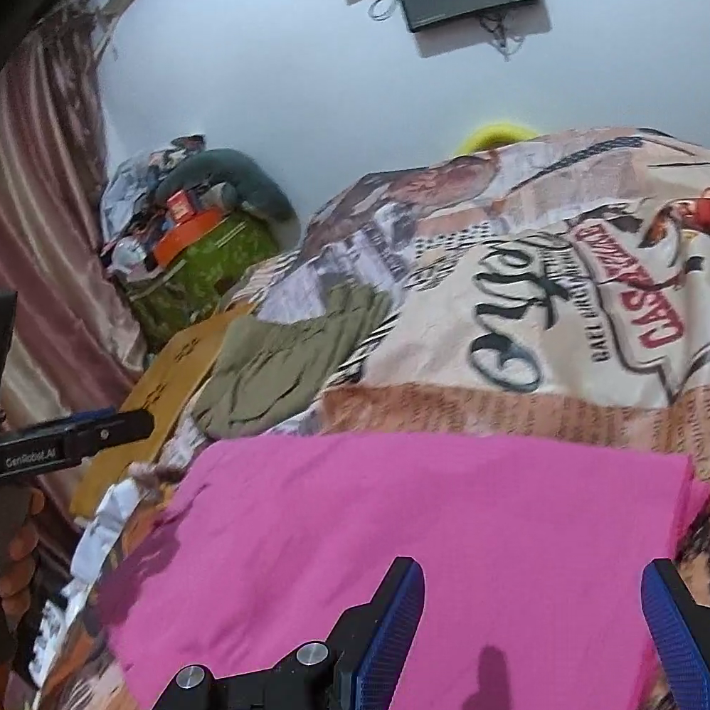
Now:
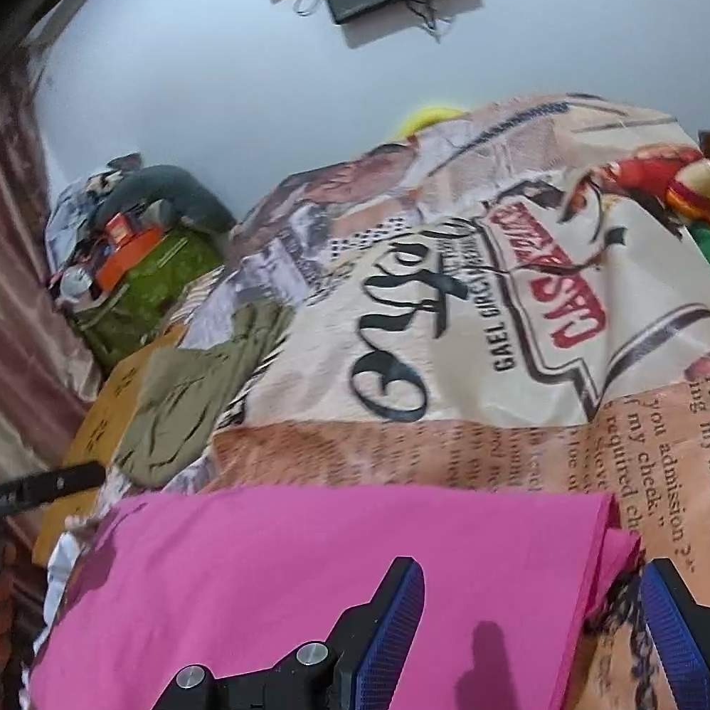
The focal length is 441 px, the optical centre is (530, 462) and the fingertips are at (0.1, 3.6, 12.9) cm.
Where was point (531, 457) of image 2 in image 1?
[623, 429]
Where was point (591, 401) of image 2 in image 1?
[672, 390]
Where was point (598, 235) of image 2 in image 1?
[677, 261]
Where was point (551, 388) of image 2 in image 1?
[640, 378]
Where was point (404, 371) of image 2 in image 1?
[519, 351]
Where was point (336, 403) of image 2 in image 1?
[457, 372]
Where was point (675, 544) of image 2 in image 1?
out of view
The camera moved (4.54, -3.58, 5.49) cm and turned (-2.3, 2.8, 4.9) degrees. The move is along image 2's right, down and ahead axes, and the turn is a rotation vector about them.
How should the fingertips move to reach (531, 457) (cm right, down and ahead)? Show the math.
Match in image 1: (623, 429)
Lens distortion: small
Without the rotation = (623, 429) rotated by (2.3, -2.8, -4.9) degrees = (597, 405)
Disparity in x = 597 - 531 = 66 px
Pixels from centre = 597 - 530 = 67 px
Depth = (focal length · move right - pixels from centre · move ahead) / disparity = (441 · 4.54 - 67 · 5.49) / 66 = (2002.14 - 367.83) / 66 = 1634.31 / 66 = 24.8 cm
Right of the camera = (x - centre x) · depth / focal length = (531 - 530) · 24.8 / 441 = 0.1 cm
Down from the camera = (y - centre y) · depth / focal length = (457 - 462) · 24.8 / 441 = -0.3 cm
Offset = (right, down, depth) - fingertips = (0.1, -0.3, 24.8) - (0.1, 3.6, 12.9) = (0.0, -3.9, 11.9) cm
Between the fingers? no
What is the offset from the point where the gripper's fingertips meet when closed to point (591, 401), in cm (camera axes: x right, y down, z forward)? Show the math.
Match in image 1: (672, 390)
Lens distortion: too large to triangulate
Depth ≈ 24.1 cm
Right of the camera = (x - centre x) · depth / focal length = (591 - 530) · 24.1 / 441 = 3.3 cm
Down from the camera = (y - centre y) · depth / focal length = (401 - 462) · 24.1 / 441 = -3.3 cm
Offset = (right, down, depth) - fingertips = (3.3, -3.3, 24.1) - (0.1, 3.6, 12.9) = (3.2, -6.9, 11.2) cm
Between the fingers? no
